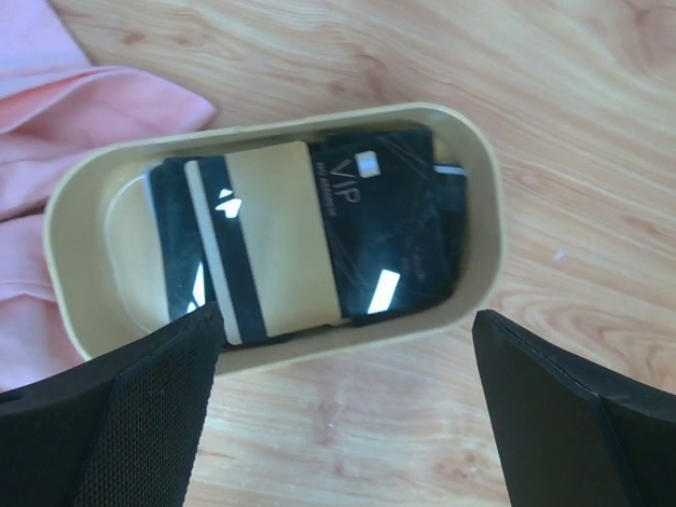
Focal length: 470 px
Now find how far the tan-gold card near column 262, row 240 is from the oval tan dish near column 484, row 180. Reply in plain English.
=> Close to 10.6cm.
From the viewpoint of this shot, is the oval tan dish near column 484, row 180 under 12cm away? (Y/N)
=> N
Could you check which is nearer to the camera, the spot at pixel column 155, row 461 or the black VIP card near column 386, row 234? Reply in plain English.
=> The spot at pixel column 155, row 461 is the nearer one.
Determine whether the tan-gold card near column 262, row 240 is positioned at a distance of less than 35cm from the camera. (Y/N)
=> Y
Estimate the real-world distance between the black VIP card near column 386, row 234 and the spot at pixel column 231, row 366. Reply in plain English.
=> Somewhere around 9.3cm.
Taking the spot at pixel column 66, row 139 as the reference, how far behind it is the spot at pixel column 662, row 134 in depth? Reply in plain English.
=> The spot at pixel column 662, row 134 is 6.1cm farther back.
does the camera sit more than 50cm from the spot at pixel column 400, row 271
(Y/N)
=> N
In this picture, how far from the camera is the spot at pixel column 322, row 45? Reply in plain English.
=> Around 22.9cm.
